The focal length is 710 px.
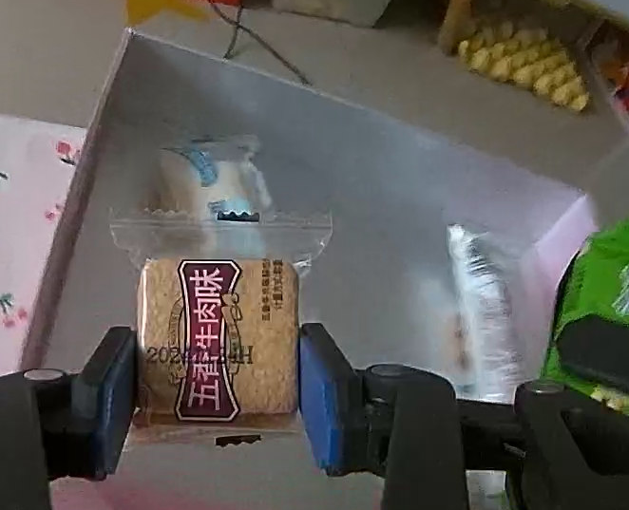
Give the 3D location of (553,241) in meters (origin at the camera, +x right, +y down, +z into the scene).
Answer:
(0.122, -0.005, 0.346)

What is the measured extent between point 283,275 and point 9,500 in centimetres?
8.6

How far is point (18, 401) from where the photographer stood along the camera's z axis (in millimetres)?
90

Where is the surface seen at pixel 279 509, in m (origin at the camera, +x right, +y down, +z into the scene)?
(-0.009, 0.079, 0.208)

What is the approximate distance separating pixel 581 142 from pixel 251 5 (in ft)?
2.018

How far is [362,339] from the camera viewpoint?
0.280m

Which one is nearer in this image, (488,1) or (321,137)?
(321,137)

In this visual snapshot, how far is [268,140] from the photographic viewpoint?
0.298m

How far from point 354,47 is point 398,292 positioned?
0.810m

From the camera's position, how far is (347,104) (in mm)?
296

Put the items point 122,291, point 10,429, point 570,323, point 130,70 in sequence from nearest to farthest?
1. point 10,429
2. point 570,323
3. point 122,291
4. point 130,70

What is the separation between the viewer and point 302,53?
0.982m

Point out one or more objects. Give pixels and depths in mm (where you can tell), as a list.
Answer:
- clear-wrapped biscuit (219, 338)
- white packet (212, 172): 269 mm
- pink box (69, 236)

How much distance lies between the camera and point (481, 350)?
269 millimetres

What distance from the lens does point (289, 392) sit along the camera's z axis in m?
0.139

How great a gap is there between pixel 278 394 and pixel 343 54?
937 mm

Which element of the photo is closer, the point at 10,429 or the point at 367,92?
the point at 10,429

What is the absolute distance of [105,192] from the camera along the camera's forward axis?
25.7cm
